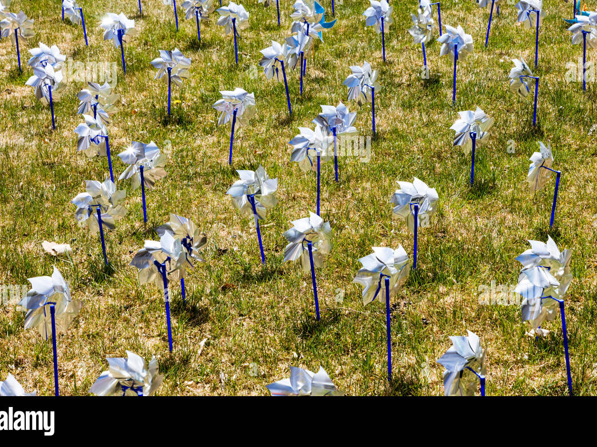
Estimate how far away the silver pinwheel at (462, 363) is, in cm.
267.8
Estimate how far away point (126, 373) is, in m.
2.65
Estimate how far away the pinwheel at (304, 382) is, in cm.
243.9
